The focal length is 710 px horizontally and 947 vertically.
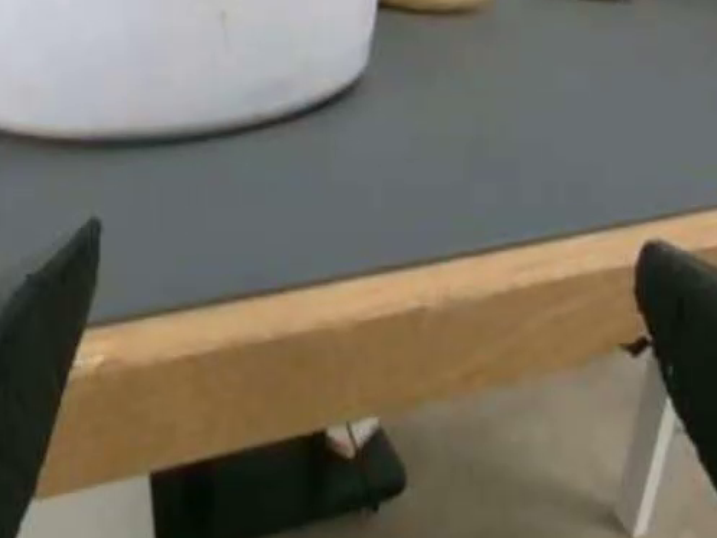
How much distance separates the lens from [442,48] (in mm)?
368

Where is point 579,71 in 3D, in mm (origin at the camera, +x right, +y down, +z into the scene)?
(105, -71, 343)

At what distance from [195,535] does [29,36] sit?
99.1 cm

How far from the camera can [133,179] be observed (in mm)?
224

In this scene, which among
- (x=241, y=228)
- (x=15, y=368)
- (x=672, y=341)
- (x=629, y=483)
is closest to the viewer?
(x=15, y=368)

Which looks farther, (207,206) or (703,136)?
(703,136)

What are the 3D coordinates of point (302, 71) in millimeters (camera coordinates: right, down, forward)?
(-22, -57, 266)

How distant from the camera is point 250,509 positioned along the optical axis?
1.162m

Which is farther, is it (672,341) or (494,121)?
(494,121)

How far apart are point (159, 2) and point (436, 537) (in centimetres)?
110.6

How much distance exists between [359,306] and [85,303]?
7.7 cm

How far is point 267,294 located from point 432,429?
129.7 cm

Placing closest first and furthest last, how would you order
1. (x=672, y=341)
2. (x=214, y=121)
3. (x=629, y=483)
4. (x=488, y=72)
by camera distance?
1. (x=672, y=341)
2. (x=214, y=121)
3. (x=488, y=72)
4. (x=629, y=483)

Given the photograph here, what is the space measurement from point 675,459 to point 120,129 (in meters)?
1.405

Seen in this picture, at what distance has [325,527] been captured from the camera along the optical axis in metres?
1.225

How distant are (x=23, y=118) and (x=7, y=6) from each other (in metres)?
0.031

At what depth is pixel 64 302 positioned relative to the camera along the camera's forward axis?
112mm

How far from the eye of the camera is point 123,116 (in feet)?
0.772

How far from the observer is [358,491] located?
1.213m

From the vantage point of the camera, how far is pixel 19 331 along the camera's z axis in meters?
0.096

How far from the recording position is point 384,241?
203mm

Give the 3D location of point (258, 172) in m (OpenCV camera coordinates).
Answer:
(-0.034, -0.024, 0.235)

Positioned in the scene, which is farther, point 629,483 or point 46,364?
point 629,483
